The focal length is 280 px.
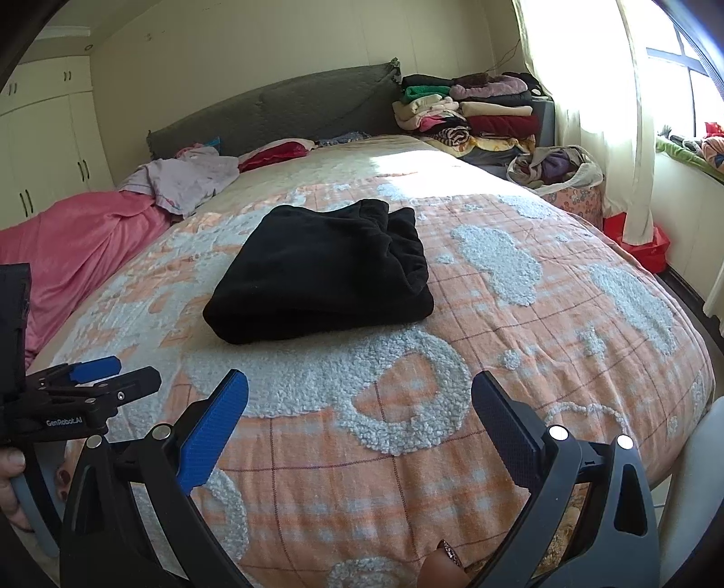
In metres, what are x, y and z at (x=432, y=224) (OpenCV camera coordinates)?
(0.108, -0.109, 0.397)

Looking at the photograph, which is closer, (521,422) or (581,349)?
(521,422)

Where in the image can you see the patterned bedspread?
(521,362)

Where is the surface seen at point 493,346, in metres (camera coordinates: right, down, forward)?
(0.104, 0.039, 0.196)

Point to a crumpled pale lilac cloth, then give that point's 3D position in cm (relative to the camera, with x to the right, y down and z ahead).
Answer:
[190,179], at (-71.3, -49.6, 94.0)

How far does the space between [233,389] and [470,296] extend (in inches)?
8.45

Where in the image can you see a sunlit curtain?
(597, 91)

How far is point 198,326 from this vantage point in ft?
0.925

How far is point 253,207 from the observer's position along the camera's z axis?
652 millimetres

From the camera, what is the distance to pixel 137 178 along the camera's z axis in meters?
0.730

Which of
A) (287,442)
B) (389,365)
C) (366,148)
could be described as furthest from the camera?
(366,148)

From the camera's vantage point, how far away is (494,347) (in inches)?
7.73

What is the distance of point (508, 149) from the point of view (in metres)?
1.345

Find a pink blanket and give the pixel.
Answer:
(77,244)

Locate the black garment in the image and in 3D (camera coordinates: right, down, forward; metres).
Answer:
(321, 267), at (-0.032, -0.025, 0.231)

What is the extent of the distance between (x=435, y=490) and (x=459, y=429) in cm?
4.4

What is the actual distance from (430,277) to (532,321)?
112 mm

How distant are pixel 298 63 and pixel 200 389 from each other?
8.006ft

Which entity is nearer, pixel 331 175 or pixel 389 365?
pixel 389 365

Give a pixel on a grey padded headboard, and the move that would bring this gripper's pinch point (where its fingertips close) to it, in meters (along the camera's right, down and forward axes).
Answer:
[281,106], offset (-0.589, -1.458, 1.541)

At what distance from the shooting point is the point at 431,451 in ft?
0.494

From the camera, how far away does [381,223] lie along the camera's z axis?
0.977 ft

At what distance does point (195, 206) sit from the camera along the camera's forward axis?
873 millimetres
